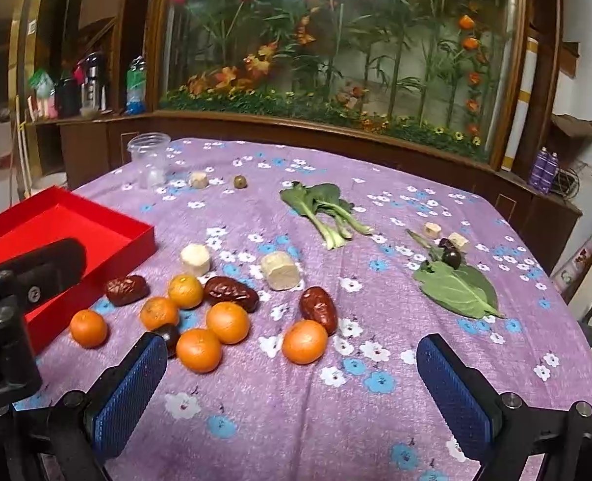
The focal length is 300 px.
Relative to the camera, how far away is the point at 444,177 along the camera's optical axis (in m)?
1.321

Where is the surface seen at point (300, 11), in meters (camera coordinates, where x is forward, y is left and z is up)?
(1.092, -0.027, 1.058)

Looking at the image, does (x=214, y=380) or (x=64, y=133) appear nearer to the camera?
(x=214, y=380)

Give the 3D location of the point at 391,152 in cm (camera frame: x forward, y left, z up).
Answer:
(130.9, -44.1, 41.1)

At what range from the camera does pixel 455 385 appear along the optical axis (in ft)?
0.236

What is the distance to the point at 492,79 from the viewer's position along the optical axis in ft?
3.646

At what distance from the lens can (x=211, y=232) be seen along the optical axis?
0.386 m

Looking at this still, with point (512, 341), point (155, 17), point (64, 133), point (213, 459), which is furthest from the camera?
point (64, 133)

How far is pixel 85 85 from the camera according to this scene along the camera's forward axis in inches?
52.30

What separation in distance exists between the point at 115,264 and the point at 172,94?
4.770ft

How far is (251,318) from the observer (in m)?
0.267

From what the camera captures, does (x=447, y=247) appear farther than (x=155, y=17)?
No

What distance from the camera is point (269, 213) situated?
441mm

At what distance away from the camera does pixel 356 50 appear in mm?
1188

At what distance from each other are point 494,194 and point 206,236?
57.98 inches

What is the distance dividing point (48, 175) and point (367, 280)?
2.286 meters

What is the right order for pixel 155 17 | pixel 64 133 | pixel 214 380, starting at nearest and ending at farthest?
pixel 214 380, pixel 155 17, pixel 64 133

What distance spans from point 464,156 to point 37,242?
160.9cm

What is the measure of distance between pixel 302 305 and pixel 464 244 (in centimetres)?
29.5

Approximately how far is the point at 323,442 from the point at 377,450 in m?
0.039

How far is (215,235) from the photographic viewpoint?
38.0 cm

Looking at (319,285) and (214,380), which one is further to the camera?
(319,285)

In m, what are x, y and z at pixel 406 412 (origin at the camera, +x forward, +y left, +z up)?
(0.195, -0.087, -0.133)
